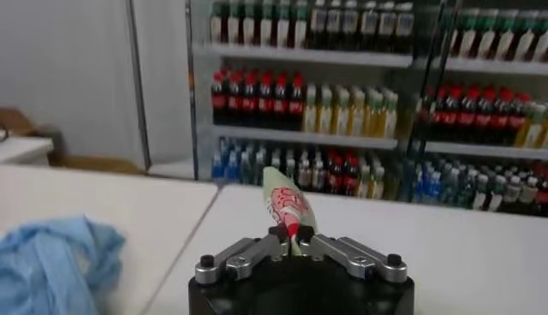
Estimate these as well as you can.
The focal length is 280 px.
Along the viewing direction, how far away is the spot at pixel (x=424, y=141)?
1187 millimeters.
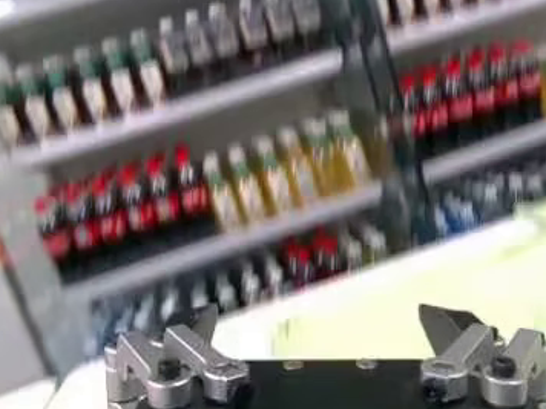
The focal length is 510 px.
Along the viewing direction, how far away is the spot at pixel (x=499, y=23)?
1325 millimeters.
